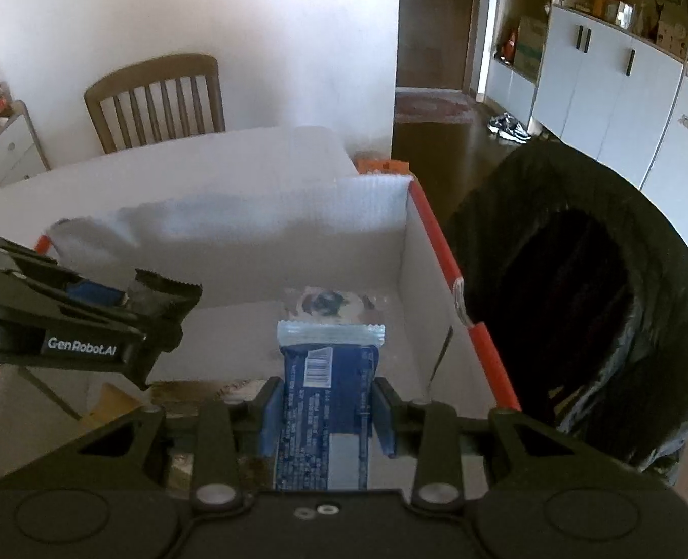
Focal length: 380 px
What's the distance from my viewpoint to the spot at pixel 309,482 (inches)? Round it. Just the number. 5
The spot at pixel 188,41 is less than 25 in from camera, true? no
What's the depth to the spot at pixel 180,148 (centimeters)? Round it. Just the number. 50
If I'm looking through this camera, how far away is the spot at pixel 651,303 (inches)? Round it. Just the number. 12
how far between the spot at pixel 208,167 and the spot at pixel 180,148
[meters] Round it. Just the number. 0.10
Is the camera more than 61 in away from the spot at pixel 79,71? no
